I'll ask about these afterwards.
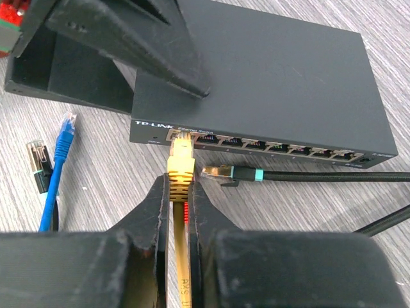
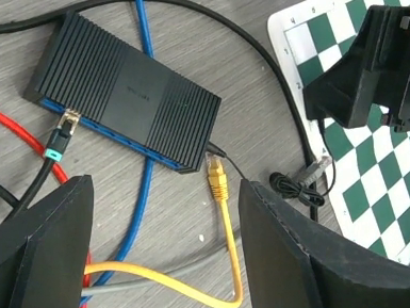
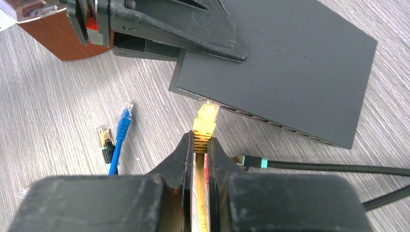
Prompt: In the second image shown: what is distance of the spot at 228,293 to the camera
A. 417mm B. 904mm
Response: A.

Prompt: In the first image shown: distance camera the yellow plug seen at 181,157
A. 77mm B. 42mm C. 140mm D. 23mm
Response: C.

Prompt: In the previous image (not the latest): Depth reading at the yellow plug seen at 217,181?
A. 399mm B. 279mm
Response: A.

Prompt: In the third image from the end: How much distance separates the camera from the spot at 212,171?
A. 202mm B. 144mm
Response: A.

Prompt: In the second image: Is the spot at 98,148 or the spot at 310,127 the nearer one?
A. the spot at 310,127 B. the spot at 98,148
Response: B.

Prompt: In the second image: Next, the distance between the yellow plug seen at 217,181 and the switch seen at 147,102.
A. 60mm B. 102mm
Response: B.

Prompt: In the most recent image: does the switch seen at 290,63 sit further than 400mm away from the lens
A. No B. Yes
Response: A.

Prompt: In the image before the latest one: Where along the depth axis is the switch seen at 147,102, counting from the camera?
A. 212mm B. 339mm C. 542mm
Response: B.

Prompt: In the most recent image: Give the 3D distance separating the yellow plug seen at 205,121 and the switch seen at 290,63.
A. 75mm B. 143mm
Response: A.

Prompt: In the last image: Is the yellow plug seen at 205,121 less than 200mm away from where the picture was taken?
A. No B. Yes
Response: B.

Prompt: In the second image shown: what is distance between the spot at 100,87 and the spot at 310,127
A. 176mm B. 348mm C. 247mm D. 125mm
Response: C.

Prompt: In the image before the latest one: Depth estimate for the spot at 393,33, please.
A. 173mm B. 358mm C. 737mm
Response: B.

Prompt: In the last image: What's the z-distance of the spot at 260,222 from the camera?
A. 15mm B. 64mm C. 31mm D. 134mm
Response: C.

